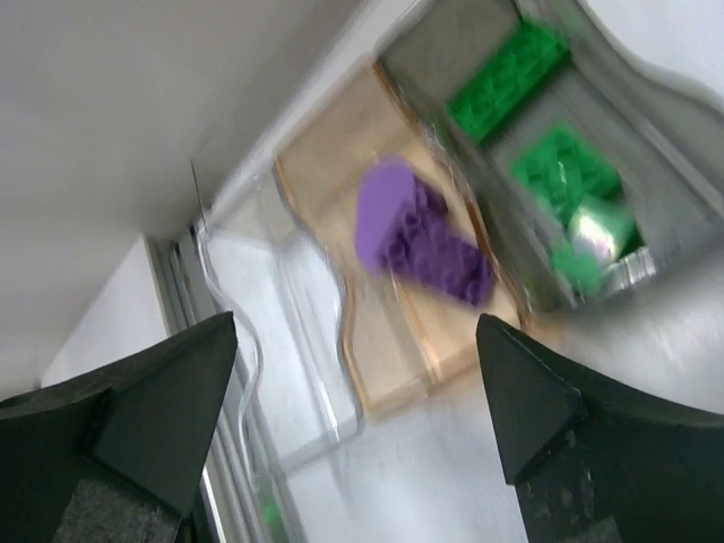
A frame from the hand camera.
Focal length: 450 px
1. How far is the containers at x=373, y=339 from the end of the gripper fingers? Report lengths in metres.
0.115 meters.
